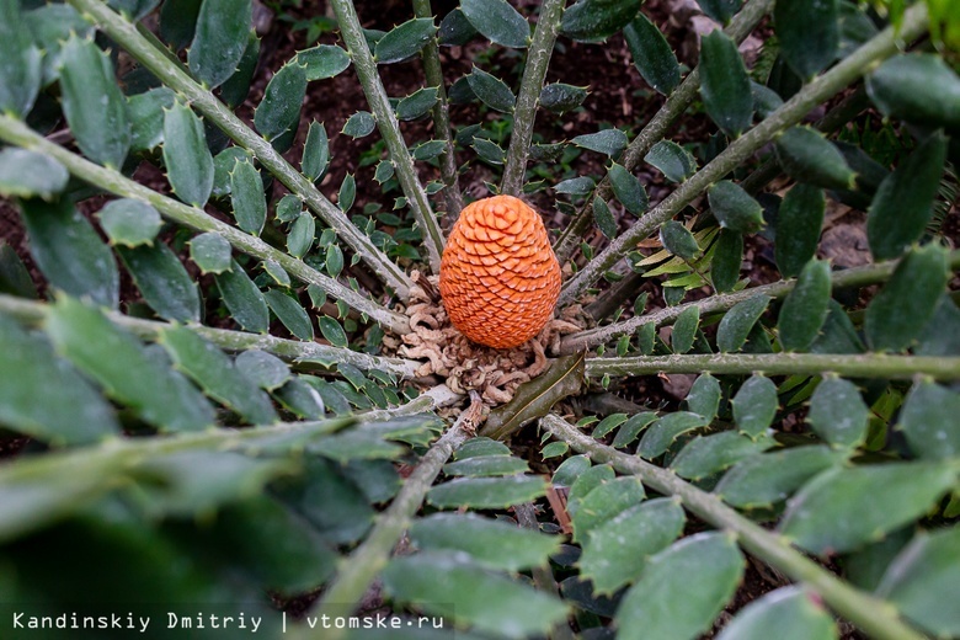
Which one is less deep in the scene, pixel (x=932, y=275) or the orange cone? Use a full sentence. For pixel (x=932, y=275) versus the orange cone, closer to the camera is pixel (x=932, y=275).
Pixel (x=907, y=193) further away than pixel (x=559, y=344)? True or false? false
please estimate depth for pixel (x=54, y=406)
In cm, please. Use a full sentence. Pixel (x=54, y=406) is at a depth of 67.5 cm.
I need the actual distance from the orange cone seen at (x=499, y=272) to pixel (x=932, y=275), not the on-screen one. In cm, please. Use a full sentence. The segment joining the orange cone seen at (x=499, y=272) and pixel (x=932, y=275) has a length of 59.4 cm.
